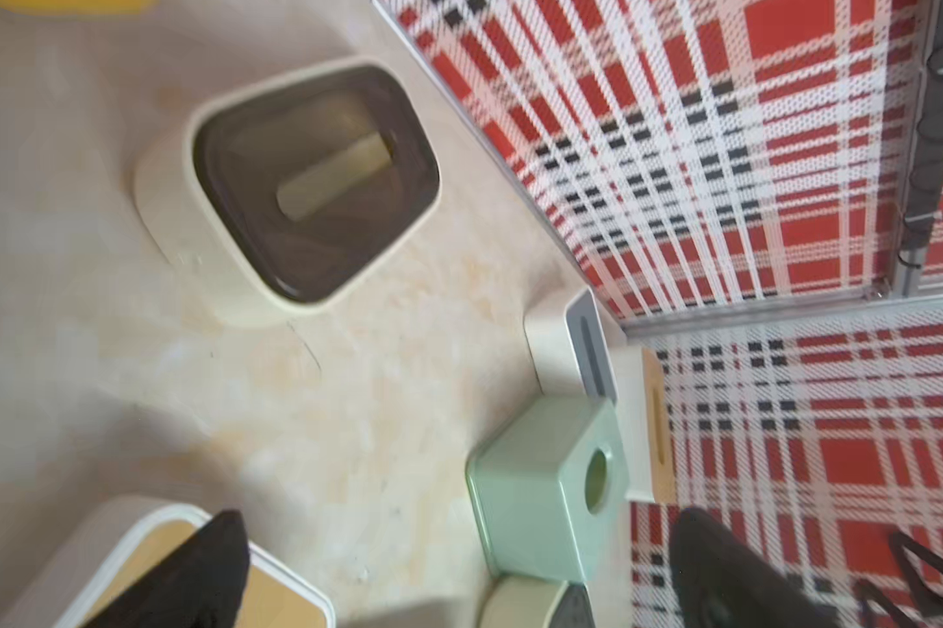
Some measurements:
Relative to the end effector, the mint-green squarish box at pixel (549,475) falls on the right.
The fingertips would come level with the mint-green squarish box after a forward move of 21.9 cm.
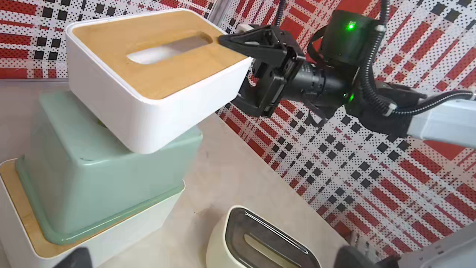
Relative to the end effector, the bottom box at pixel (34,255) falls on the left.
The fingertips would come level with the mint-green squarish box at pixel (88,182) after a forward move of 11.8 cm.
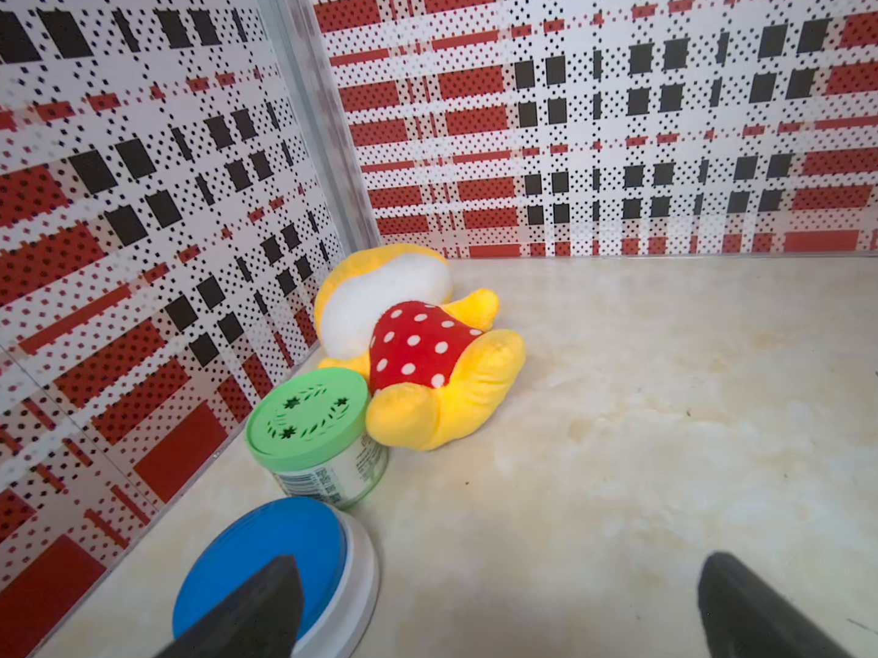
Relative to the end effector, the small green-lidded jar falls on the left.
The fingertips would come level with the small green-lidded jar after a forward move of 11.7 cm.
